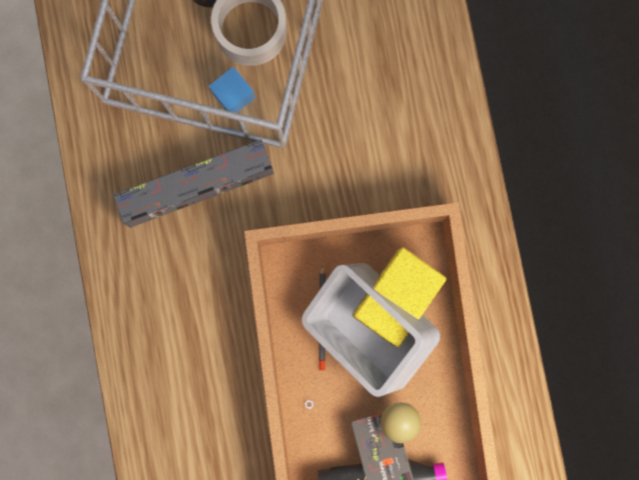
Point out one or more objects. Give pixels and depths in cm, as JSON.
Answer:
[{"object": "bin", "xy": [361, 342], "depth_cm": 124.7}, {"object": "ball", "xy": [400, 422], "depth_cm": 117.4}]

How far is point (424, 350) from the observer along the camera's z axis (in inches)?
46.31

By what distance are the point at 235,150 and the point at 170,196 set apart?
3.86 inches

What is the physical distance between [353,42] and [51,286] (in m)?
1.026

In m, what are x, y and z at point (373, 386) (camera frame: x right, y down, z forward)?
(0.064, 0.172, 1.189)

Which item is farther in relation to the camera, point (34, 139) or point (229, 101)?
point (34, 139)

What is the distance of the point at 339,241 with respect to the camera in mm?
1286

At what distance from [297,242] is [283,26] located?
0.271m

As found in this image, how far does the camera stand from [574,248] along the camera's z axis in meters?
1.515

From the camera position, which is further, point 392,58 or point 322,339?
point 392,58

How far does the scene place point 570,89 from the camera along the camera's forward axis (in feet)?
4.528

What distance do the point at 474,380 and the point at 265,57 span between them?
0.479 m

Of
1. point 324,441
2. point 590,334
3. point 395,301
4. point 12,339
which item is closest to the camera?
point 395,301

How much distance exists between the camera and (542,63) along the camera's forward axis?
58.89 inches

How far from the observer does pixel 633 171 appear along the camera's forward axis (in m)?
1.191

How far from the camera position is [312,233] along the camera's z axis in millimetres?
1218

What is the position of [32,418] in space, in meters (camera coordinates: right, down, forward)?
(-0.581, 0.361, 2.048)

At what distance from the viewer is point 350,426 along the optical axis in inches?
49.81
